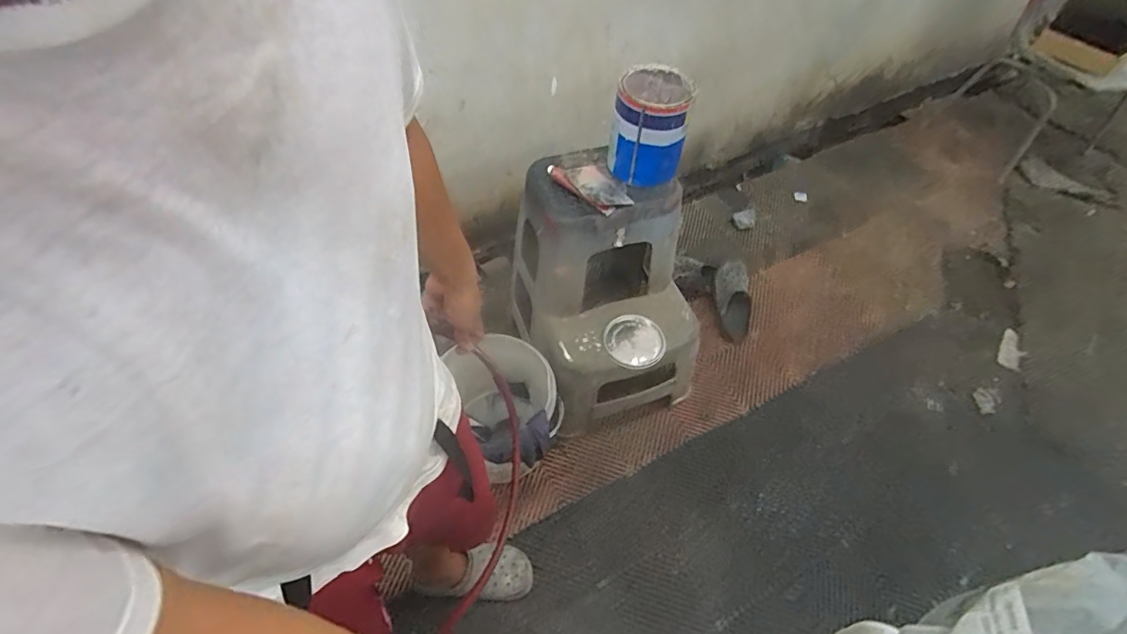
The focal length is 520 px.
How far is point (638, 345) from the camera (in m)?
1.295
